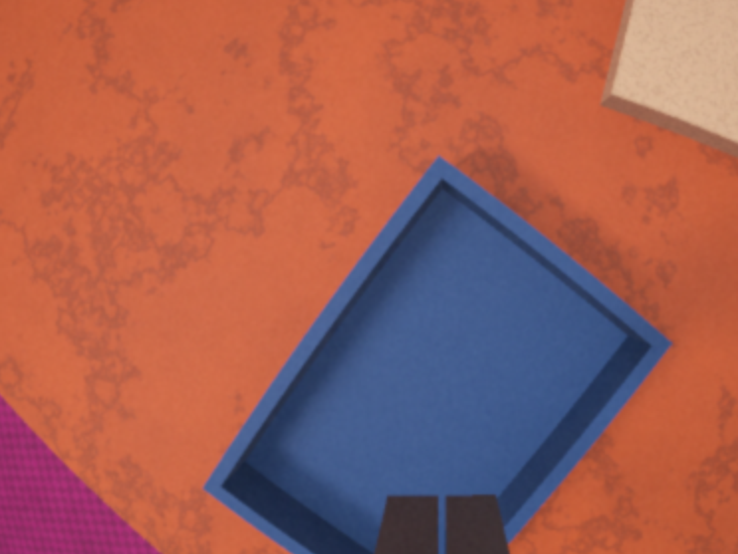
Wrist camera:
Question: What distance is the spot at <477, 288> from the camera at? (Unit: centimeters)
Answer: 25.7 cm or so.

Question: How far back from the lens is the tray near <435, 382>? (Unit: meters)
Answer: Estimated at 0.260 m.

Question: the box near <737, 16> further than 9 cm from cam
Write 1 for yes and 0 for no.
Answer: 1

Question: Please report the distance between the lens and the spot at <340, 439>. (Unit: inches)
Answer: It's roughly 10.5 in from the lens.

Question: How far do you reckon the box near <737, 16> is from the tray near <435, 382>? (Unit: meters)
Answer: Looks like 0.215 m.

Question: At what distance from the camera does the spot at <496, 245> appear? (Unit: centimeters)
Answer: Its depth is about 25.5 cm.

